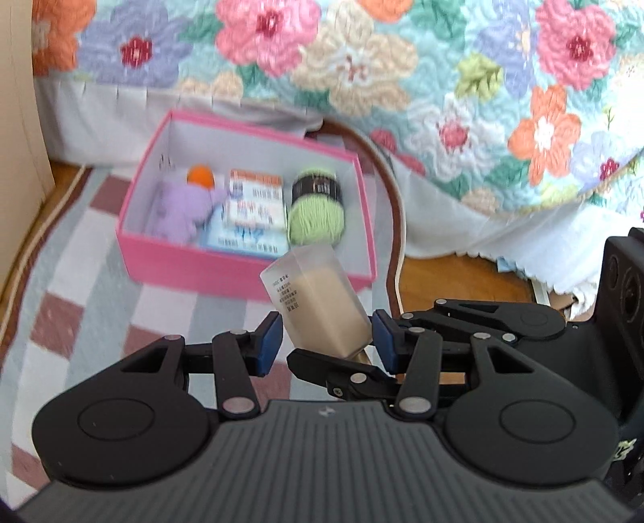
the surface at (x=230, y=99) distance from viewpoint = 15.6 in.
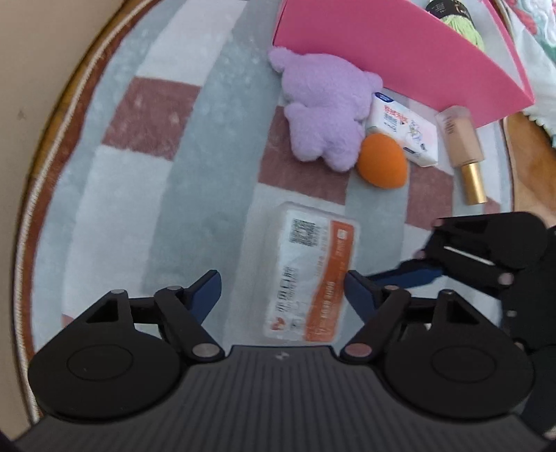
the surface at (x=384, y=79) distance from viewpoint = 8.5 in.
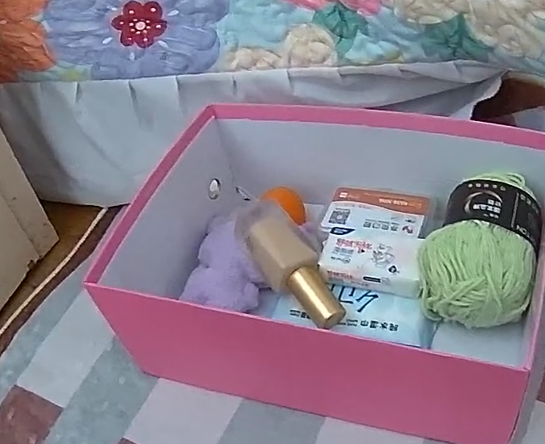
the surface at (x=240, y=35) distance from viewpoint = 20.4 in.
